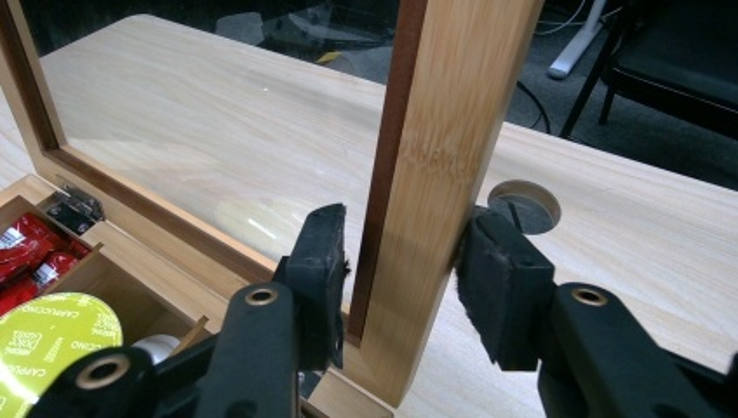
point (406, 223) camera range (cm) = 8.6
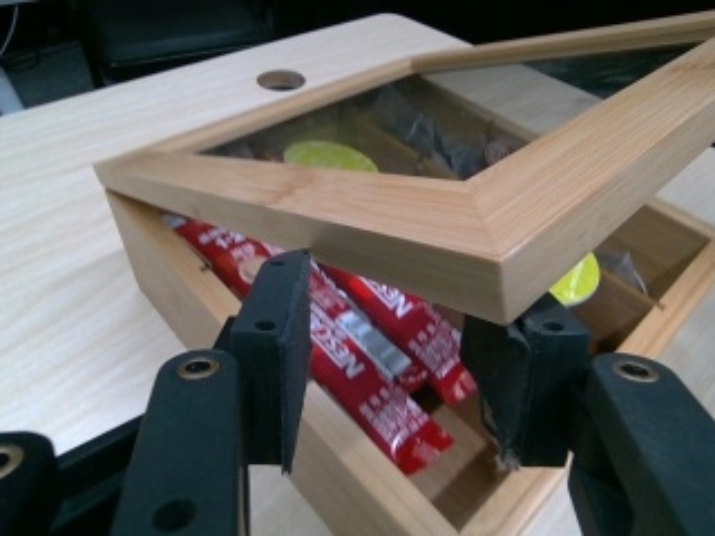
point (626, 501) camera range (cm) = 6.6
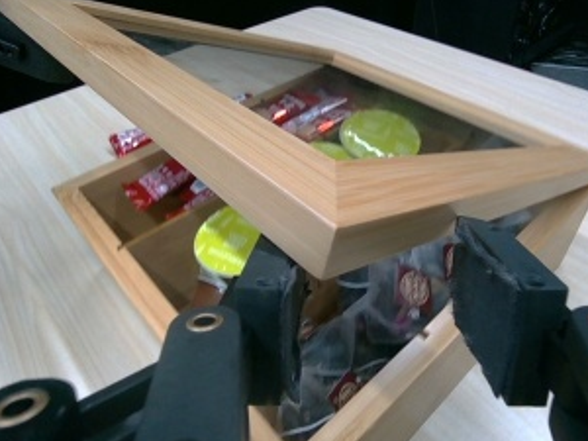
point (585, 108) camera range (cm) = 41.0
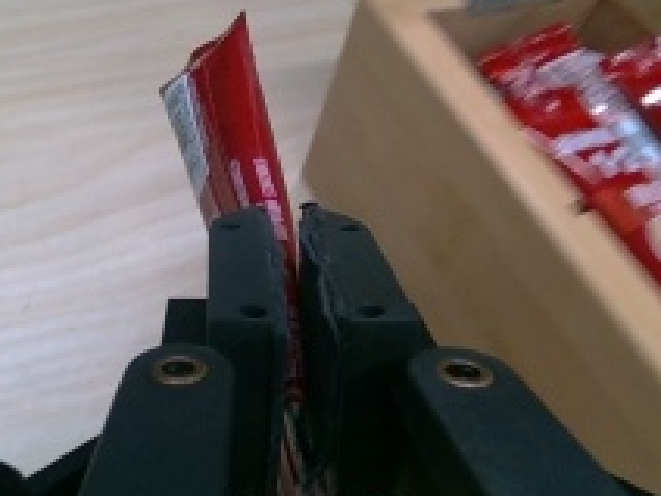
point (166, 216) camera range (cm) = 21.4
